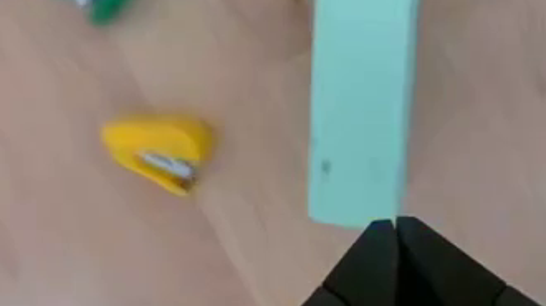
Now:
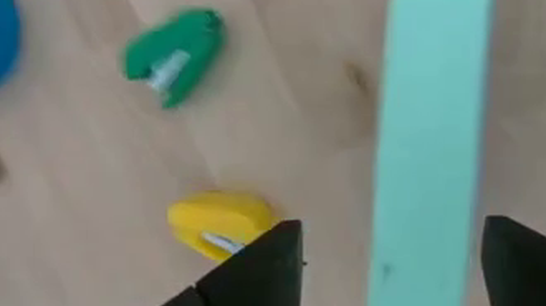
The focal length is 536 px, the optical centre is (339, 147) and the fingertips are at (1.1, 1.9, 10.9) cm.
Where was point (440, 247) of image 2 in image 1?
[377, 142]
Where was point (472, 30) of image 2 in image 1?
out of view
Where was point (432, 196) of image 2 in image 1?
[368, 92]
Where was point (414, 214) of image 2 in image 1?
[351, 111]
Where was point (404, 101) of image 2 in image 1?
[340, 1]
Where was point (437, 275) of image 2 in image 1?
[374, 168]
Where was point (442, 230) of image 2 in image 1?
[378, 126]
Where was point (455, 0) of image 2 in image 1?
out of view
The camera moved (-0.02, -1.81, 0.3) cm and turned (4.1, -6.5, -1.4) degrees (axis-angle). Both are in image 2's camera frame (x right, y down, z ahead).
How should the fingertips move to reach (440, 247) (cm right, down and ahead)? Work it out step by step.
Same point in image 1: (377, 142)
Lens distortion: small
Without the rotation = (377, 142) rotated by (-4.1, 6.5, 1.4) degrees = (439, 182)
Parallax in y = 182 - 247 = -65 px
Pixels from centre = 182 - 147 = 35 px
Depth = (focal length * move down - pixels from centre * move ahead) / parallax = (536 * (-1.81) - 35 * 0.3) / (-65) = (-970.16 - 10.5) / (-65) = -980.66 / (-65) = 15.1 cm
Right of the camera = (x - centre x) * depth / focal length = (440 - 339) * 15.1 / 536 = 2.8 cm
Down from the camera = (y - centre y) * depth / focal length = (247 - 147) * 15.1 / 536 = 2.8 cm
From the fingertips = (right, down, depth) - fingertips = (2.8, 2.8, 15.1) - (1.1, 1.9, 10.9) = (1.7, 0.9, 4.2) cm
Would closing now pinch that exact spot? no
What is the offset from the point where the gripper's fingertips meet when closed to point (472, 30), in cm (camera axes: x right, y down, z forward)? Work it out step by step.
Same point in image 1: out of view, so can't triangulate
Depth by eye ~ 14.8 cm
Right of the camera = (x - centre x) * depth / focal length = (472 - 339) * 14.8 / 536 = 3.7 cm
Down from the camera = (y - centre y) * depth / focal length = (30 - 147) * 14.8 / 536 = -3.2 cm
From the fingertips = (right, down, depth) - fingertips = (3.7, -3.2, 14.8) - (1.1, 1.9, 10.9) = (2.6, -5.1, 3.9) cm
Would closing now pinch that exact spot? no
